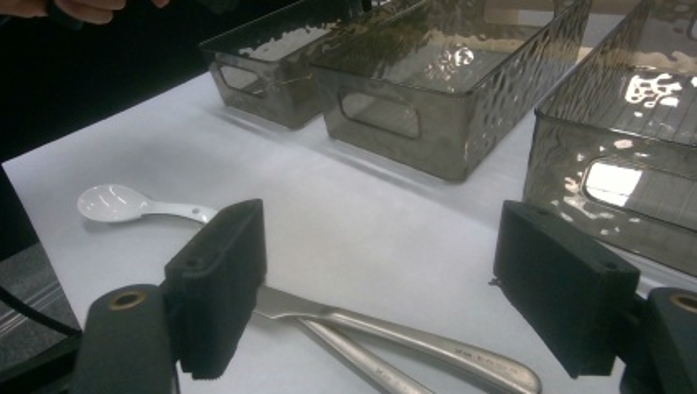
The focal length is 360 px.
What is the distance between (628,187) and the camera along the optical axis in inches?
7.33

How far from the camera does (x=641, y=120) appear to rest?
29.7cm

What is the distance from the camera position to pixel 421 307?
0.208 meters

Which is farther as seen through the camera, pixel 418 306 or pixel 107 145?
pixel 107 145

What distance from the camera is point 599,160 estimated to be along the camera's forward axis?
0.614ft

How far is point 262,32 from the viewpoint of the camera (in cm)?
47.0

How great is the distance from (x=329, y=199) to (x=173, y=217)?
139 millimetres

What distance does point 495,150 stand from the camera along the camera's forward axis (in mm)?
303

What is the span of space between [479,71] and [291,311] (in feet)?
1.142

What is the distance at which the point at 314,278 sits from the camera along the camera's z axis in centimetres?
23.7

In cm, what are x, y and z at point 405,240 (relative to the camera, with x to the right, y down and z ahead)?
(4.0, 2.9, 24.8)

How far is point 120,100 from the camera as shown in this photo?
26.64 inches

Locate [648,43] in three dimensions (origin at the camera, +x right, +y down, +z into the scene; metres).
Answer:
(0.292, -0.150, 0.343)

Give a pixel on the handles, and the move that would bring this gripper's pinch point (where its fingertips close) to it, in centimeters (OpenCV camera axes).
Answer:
(395,337), offset (1.7, 6.7, 7.9)

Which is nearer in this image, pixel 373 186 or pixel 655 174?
pixel 655 174

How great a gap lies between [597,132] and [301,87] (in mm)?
266

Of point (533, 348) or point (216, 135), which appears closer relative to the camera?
point (533, 348)

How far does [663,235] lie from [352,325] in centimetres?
17.2
